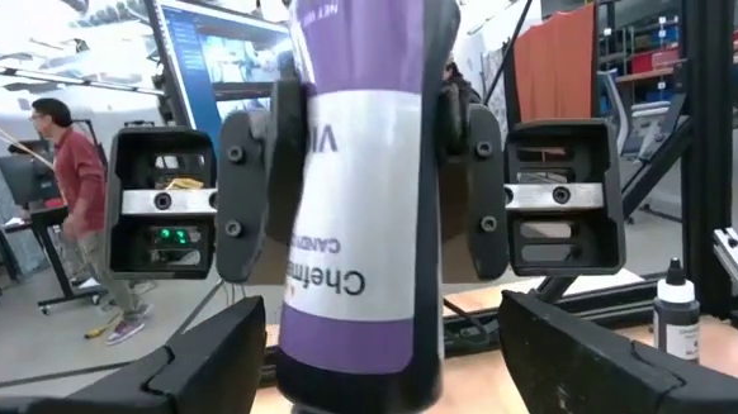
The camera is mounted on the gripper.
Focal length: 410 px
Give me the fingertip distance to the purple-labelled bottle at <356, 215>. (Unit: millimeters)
35
